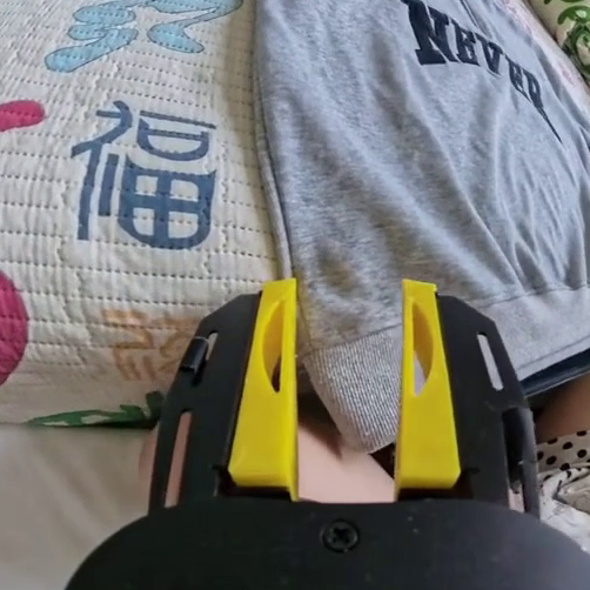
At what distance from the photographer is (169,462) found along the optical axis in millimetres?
69

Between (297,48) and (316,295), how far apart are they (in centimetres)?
18.7

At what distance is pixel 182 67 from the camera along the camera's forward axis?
184mm

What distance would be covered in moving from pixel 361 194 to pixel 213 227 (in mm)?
92

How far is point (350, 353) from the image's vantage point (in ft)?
0.568

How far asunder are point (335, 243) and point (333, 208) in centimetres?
2.1

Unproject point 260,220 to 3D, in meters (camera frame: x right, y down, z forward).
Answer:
(-0.019, -0.040, 0.176)

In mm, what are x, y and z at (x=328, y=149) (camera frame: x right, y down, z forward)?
(19, -90, 193)

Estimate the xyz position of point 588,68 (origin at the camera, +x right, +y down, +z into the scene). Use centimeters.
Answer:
(122.8, -98.4, 82.9)

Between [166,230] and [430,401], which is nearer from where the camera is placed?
[430,401]

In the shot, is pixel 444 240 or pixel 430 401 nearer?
pixel 430 401

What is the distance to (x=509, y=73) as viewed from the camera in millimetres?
337

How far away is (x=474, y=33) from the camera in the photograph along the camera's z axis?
1.064 ft

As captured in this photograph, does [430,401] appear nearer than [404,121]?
Yes

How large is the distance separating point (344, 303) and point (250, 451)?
12.0cm

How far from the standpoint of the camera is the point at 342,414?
16.3 centimetres

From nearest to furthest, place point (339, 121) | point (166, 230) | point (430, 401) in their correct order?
point (430, 401)
point (166, 230)
point (339, 121)

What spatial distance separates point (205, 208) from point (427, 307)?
0.122m

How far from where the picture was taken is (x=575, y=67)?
82.5 cm

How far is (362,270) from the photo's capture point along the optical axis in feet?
0.615

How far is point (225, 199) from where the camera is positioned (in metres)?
0.171

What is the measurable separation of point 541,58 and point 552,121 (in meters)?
0.219

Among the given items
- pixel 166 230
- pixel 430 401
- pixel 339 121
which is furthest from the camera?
pixel 339 121
